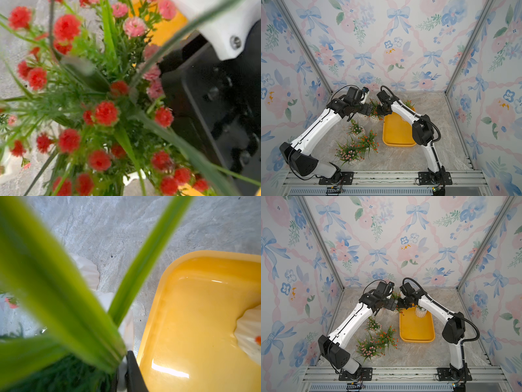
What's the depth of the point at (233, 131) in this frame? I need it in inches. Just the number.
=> 5.4
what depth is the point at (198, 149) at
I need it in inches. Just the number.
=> 5.5
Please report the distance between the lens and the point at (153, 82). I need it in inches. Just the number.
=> 5.5
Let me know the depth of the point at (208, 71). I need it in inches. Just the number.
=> 5.2
